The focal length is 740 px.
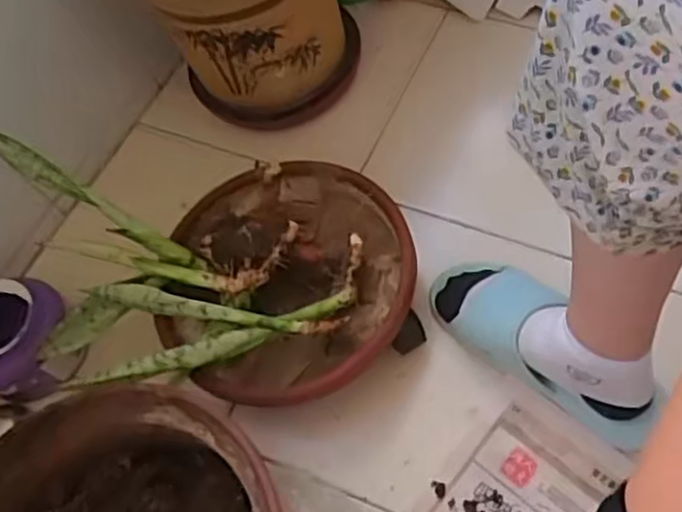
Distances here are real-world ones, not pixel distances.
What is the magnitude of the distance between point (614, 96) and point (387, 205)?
40.4 centimetres

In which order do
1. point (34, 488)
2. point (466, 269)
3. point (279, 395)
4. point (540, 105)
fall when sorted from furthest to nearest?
1. point (466, 269)
2. point (279, 395)
3. point (34, 488)
4. point (540, 105)

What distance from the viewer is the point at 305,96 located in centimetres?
94.0

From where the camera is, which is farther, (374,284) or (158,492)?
(374,284)

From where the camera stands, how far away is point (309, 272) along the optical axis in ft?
2.492

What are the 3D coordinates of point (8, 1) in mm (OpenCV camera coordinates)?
(-359, -282, 868)

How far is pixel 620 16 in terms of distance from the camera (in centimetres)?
35.1

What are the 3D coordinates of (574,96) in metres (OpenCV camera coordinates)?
(0.131, -0.090, 0.395)

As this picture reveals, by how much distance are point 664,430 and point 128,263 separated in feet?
1.836

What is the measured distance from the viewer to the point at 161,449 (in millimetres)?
658

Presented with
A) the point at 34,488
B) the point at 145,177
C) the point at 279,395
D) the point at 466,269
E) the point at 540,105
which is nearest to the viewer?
the point at 540,105

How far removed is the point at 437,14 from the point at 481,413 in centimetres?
54.5

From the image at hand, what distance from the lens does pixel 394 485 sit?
2.332 ft

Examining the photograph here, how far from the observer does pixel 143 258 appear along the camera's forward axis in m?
0.755

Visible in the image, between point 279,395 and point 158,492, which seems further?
point 279,395

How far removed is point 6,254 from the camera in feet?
2.752

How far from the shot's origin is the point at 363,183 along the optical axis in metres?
0.782

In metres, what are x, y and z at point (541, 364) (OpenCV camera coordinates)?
(0.183, 0.099, 0.659)

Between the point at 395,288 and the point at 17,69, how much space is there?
541 mm

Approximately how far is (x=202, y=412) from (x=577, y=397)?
326 millimetres

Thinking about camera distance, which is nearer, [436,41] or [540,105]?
[540,105]

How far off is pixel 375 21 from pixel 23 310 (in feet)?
1.747

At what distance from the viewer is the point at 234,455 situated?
0.566m
